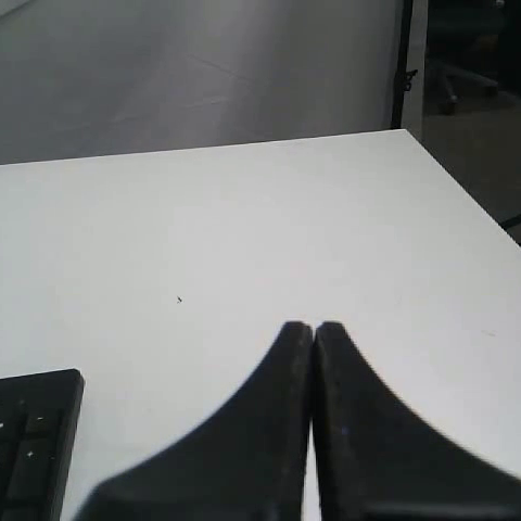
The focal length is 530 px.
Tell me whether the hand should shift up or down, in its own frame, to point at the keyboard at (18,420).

The gripper should go down.

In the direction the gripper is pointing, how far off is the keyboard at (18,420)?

Around 5.9 in to go.

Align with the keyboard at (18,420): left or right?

It's left for the keyboard at (18,420).

